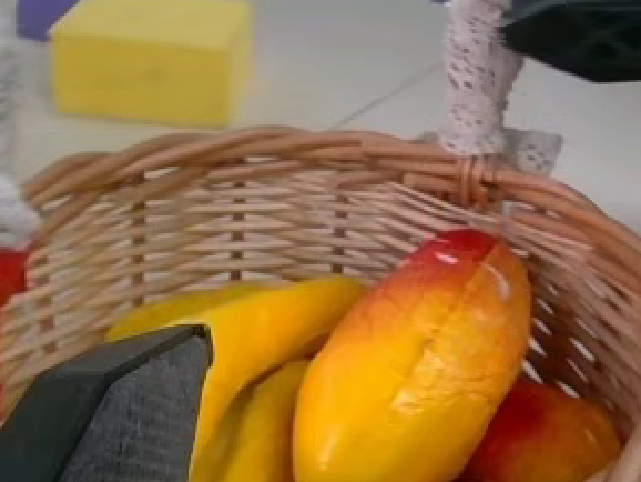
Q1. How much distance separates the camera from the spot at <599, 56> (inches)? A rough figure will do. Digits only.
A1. 9

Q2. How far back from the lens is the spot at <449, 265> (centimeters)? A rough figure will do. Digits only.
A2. 24

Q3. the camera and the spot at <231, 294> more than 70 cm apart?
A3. No.

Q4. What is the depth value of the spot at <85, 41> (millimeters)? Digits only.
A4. 521

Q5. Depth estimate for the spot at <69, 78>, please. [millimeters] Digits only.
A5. 532

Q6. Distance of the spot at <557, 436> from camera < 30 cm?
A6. Yes.

